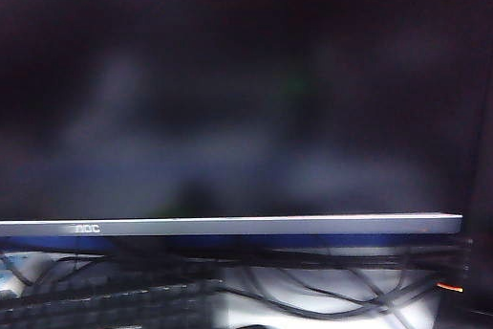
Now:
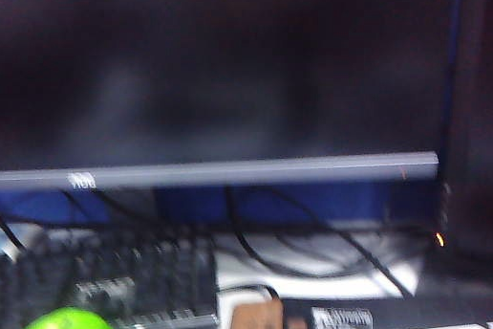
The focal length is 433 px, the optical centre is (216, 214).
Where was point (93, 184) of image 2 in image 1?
[97, 228]
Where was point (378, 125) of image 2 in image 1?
[398, 180]
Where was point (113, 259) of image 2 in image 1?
[120, 301]
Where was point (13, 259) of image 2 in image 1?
[19, 297]
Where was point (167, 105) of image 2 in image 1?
[175, 155]
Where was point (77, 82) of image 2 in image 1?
[80, 131]
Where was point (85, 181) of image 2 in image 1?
[88, 226]
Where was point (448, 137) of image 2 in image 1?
[472, 193]
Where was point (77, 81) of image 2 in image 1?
[80, 130]
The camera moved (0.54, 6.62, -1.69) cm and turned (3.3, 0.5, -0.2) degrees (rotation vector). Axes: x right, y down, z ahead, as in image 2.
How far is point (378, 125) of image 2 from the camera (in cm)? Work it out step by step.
Same point in image 1: (398, 180)
Lens distortion: small
Corrected for the turn = (398, 180) rotated by (-3.3, -0.5, 0.2) degrees = (393, 206)
Disparity in y = 206 - 125 = 81 px
Pixels from centre = 206 - 214 = -8 px
Depth = (focal length · move down - pixels from centre · move ahead) / disparity = (433 · 6.62 - (-8) · (-1.69)) / 81 = (2866.46 - 13.52) / 81 = 2852.94 / 81 = 35.2 cm
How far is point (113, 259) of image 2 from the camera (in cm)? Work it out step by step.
Same point in image 1: (120, 301)
Lens distortion: small
Corrected for the turn = (120, 301) rotated by (-3.3, -0.5, 0.2) degrees = (114, 327)
Disparity in y = 327 - 259 = 68 px
Pixels from centre = 327 - 214 = 113 px
Depth = (focal length · move down - pixels from centre · move ahead) / disparity = (433 · 6.62 - 113 · (-1.69)) / 68 = (2866.46 - (-190.97)) / 68 = 3057.43 / 68 = 45.0 cm
